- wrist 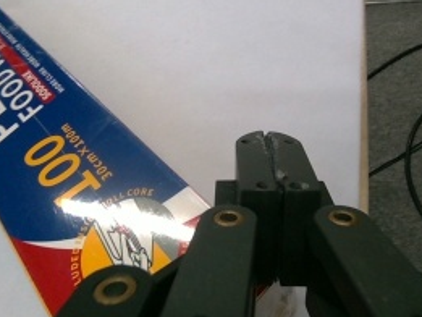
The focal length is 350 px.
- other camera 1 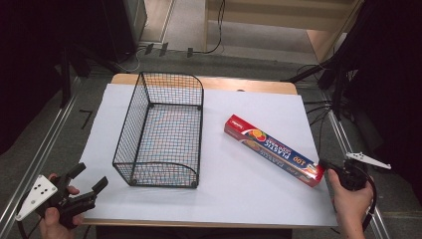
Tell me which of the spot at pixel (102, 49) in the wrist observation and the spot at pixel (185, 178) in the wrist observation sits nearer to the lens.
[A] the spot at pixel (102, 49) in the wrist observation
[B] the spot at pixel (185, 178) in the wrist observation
[B]
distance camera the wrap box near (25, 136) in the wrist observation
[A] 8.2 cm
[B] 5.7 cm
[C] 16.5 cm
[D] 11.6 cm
[C]
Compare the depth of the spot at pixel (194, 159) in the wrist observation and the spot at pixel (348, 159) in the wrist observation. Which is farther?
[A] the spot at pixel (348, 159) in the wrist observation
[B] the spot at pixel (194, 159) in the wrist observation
[B]
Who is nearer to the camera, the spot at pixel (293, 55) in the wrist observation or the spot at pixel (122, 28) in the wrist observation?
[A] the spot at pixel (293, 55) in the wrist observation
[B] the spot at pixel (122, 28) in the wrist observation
[A]
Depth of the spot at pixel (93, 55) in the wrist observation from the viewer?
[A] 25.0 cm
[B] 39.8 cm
[A]
